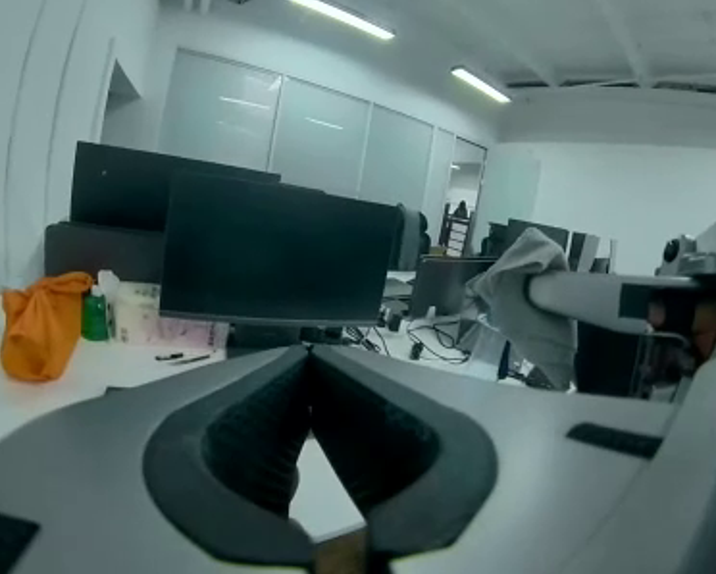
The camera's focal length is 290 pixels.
1. I want to know how far the monitor at (281, 260) is from the camera. A rough figure will do. Reply in plain English.
The monitor at (281, 260) sits about 2 ft away.
2. How far away does point (305, 143) sit from the point where this was shot? A rough figure will do. Reply in plain English.
The camera is 10 ft from point (305, 143).
3. Which one is more distant from the lens: point (349, 195) or point (493, 207)? Reply in plain English.
Point (493, 207) sits farther back.
4. What distance is point (407, 4) from the camera at? A rough figure will do. Reply in plain English.
Its depth is about 8 ft.
5. If you measured straight from point (407, 4) to the monitor at (281, 260) with a ruler, what would you get? A rough figure will do. Reply in plain English.
The distance is about 13 ft.
